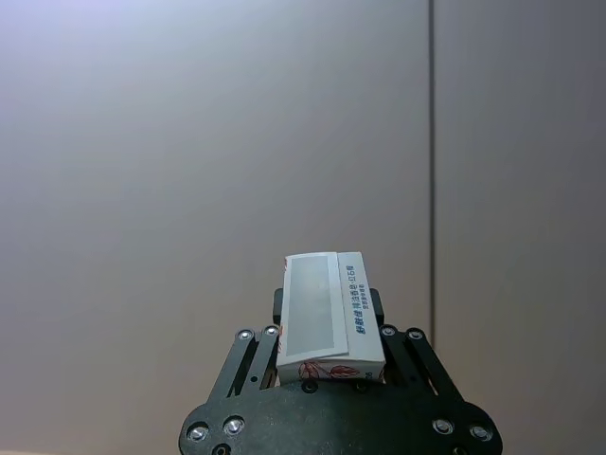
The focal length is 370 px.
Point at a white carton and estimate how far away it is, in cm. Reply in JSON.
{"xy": [329, 331], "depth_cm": 13.5}
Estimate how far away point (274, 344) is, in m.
0.145
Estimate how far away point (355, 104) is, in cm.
42.4
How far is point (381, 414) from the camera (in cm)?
11.0
